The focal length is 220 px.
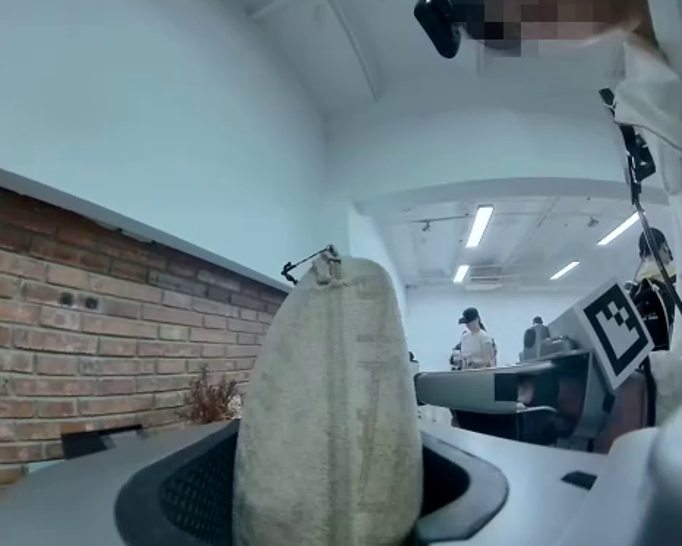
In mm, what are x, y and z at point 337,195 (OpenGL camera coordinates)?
(-20, 550, -1566)

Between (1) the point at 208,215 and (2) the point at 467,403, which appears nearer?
(2) the point at 467,403

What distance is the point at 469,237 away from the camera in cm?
346.4

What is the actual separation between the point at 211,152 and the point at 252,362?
0.93 m

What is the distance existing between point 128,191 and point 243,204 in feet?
1.54

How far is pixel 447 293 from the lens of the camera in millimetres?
4833

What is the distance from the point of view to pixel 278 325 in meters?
0.09

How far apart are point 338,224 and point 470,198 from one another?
0.98 m

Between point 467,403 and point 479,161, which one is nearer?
point 467,403

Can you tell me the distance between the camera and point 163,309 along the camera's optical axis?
0.60 metres

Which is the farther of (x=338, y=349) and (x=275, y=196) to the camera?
(x=275, y=196)

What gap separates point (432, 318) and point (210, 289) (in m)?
4.78

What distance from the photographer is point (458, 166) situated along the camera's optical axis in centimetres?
139.2

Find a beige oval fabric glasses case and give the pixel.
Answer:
(328, 375)

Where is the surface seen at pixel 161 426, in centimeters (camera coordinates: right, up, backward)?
(-59.6, -49.5, -48.0)

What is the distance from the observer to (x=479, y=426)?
0.12 meters

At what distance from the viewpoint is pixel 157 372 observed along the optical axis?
1.736 feet

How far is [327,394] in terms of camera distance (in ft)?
0.23
